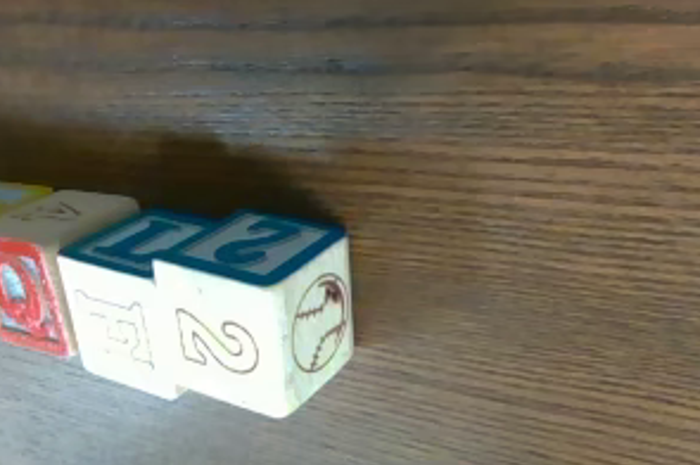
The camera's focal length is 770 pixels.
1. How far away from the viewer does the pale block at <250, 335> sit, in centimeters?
About 14.9 cm.
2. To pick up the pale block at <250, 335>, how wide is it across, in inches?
About 1.6 in.
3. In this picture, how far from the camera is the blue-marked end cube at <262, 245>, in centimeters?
About 15.8 cm.
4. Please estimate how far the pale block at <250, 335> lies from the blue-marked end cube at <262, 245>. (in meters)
About 0.020 m.
